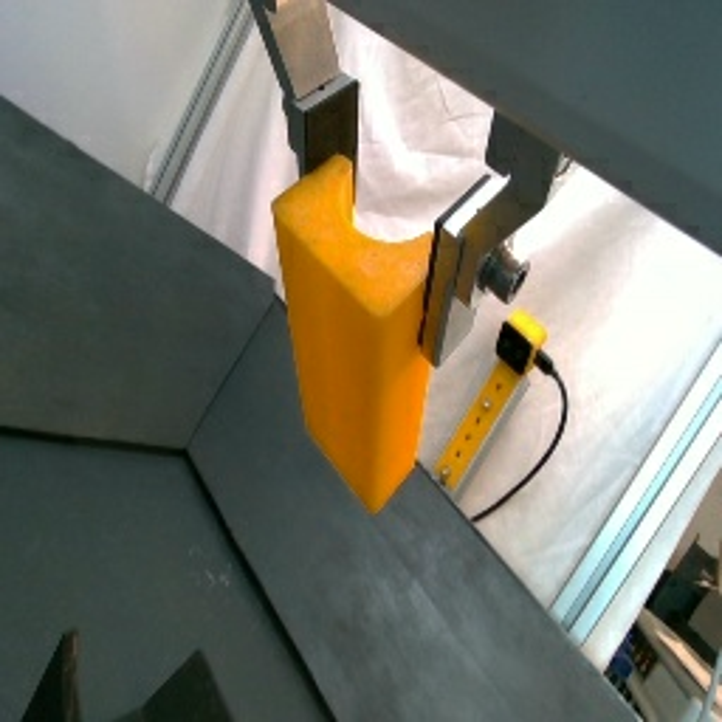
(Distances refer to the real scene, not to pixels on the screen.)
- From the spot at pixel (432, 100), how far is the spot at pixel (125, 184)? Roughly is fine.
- ~18 inches.
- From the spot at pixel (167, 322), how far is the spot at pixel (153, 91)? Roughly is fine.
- ~23 inches.
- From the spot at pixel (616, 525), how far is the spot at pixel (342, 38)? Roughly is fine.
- ~28 inches.
